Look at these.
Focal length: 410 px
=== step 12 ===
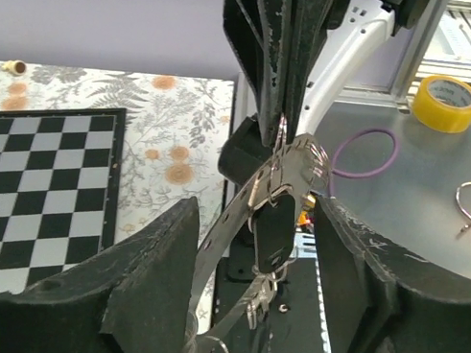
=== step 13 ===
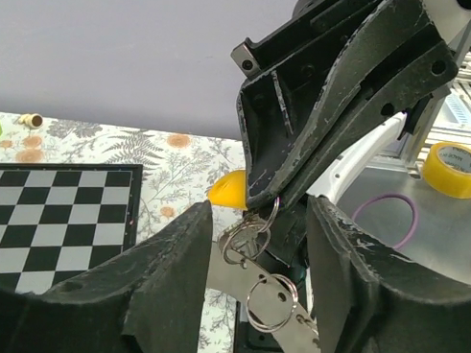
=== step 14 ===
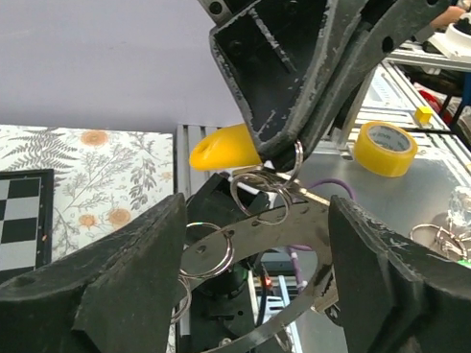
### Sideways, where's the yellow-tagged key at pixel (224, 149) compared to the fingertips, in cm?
Left by 1.3 cm

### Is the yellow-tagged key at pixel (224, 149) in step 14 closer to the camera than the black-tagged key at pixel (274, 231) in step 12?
Yes

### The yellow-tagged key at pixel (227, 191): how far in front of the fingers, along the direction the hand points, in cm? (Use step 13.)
3.0 cm

